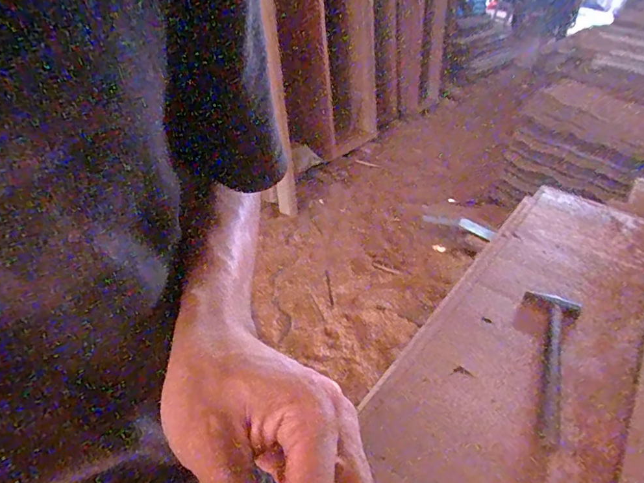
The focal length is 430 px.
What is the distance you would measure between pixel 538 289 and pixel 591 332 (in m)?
0.130

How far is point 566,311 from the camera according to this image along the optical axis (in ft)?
2.516

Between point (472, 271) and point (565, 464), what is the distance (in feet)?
1.609

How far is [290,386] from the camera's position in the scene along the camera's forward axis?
0.582 feet

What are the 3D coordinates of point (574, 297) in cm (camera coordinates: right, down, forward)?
(49.4, 10.9, 82.8)

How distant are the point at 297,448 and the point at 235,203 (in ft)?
0.711

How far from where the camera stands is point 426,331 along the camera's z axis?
754mm

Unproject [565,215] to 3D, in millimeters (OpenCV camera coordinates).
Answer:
(652, -70, 1133)

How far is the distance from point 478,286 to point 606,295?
25.2 centimetres

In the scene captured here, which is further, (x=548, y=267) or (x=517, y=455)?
(x=548, y=267)

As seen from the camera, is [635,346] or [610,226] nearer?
[635,346]

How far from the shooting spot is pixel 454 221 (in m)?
2.466

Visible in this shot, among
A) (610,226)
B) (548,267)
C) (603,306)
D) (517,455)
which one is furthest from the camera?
(610,226)

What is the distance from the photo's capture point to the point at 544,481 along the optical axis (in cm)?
52.5

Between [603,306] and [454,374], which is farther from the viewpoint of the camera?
[603,306]

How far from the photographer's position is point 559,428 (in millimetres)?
587

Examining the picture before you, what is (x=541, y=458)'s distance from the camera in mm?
549

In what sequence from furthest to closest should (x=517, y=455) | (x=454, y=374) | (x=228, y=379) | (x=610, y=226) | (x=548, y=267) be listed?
(x=610, y=226)
(x=548, y=267)
(x=454, y=374)
(x=517, y=455)
(x=228, y=379)

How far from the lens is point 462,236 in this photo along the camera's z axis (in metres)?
2.332

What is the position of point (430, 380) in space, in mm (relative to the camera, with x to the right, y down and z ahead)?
(165, 212, 653)

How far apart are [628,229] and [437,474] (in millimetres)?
874

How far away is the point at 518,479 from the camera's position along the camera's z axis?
0.526 m

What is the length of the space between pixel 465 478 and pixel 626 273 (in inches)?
25.54
